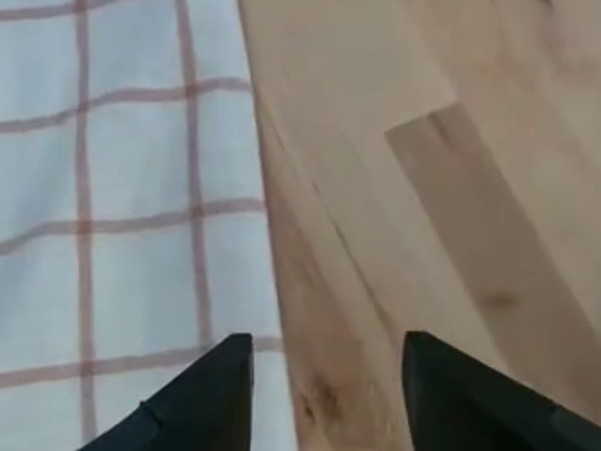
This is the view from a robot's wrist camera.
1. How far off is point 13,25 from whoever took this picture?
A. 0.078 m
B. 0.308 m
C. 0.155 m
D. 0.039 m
B
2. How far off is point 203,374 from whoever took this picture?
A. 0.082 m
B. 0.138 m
A
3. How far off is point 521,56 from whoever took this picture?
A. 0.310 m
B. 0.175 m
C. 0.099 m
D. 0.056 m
A
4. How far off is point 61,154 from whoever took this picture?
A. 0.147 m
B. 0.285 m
B
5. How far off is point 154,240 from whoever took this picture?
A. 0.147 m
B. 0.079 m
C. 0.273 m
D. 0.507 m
C
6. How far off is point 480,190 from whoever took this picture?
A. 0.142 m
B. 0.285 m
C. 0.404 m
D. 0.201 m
B
